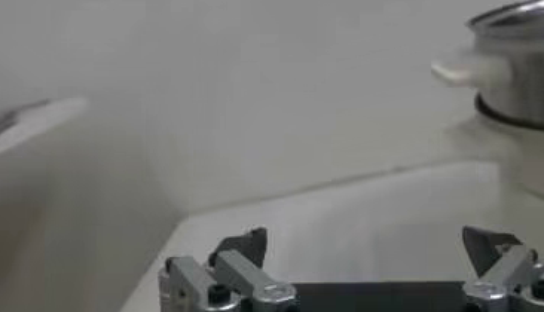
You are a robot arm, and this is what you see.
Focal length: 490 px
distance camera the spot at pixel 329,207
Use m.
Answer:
0.659m
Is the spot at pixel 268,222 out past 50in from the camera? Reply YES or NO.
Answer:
NO
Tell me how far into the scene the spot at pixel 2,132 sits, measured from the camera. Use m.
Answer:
0.451m
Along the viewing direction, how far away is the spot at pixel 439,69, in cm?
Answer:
35.9cm
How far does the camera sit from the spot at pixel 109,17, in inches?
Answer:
27.7in
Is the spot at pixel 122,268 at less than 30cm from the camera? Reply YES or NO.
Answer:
NO
